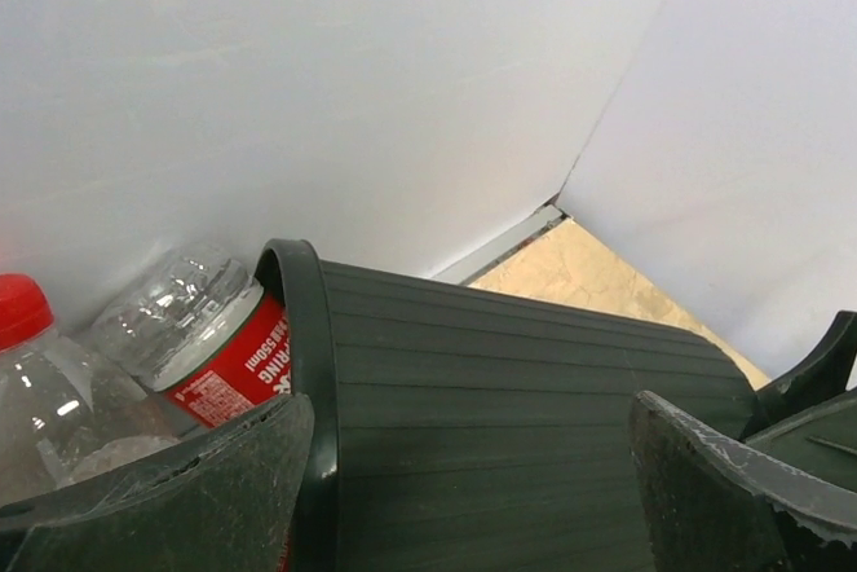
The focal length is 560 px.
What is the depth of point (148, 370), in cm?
23.6
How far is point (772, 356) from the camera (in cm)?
67.6
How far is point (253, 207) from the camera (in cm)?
28.3
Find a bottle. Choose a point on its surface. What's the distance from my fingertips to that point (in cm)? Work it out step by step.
Where the fingertips would meet: pixel (467, 403), depth ≈ 14.8 cm
Bottle: pixel (191, 329), depth ≈ 23.3 cm
Forward = object depth − fingertip depth = 23.3 − 14.8 = 8.5 cm
Right of the fingertips ≈ -12.0 cm
Down from the fingertips ≈ -1.7 cm
Straight-line distance = √(forward² + right² + down²) = √(8.5² + (-12.0)² + (-1.7)²) = 14.8 cm
